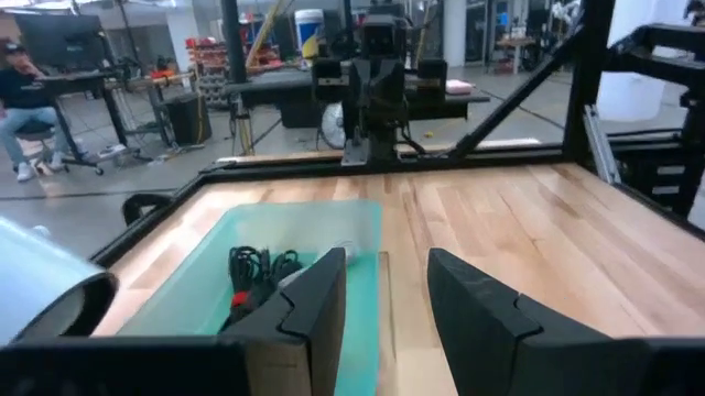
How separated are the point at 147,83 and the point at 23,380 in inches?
165.59

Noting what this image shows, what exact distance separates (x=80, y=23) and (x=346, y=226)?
13.036 ft

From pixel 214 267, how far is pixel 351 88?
29.4cm

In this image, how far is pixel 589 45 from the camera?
565mm

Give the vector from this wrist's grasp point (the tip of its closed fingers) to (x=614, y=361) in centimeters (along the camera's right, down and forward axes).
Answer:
(1.9, -0.1, -7.0)

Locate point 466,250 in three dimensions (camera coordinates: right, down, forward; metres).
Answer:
(0.135, 0.060, 0.435)

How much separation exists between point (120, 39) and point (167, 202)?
4252 millimetres

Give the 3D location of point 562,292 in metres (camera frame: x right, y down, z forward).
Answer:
(0.207, 0.091, 0.354)

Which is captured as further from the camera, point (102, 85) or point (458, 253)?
point (102, 85)

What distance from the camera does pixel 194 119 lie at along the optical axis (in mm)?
3608

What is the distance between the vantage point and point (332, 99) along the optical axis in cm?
51.8

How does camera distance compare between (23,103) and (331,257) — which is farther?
(23,103)

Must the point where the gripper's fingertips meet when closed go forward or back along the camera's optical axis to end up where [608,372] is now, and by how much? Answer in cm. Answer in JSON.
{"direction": "back", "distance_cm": 6.9}

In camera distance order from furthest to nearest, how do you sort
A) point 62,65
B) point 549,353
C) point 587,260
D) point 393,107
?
point 62,65, point 393,107, point 587,260, point 549,353

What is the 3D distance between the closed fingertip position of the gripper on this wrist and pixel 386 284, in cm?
29.0

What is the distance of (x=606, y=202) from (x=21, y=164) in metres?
4.480

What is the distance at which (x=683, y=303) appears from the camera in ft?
1.077

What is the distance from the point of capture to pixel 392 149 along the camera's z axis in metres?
0.680

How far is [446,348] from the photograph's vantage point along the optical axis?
0.296 feet

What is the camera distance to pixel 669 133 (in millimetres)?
662

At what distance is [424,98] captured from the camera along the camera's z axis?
0.500 meters

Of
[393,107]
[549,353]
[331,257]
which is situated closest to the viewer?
[549,353]

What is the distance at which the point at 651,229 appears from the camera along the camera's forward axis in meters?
0.444

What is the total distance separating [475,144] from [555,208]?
0.211 m

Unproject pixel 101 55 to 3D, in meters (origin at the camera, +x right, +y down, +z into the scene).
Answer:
(-2.374, -1.366, 3.299)

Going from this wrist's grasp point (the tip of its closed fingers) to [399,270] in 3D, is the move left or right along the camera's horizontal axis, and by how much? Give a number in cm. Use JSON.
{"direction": "right", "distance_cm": 4.0}

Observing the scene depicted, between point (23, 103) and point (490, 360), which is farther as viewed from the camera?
point (23, 103)
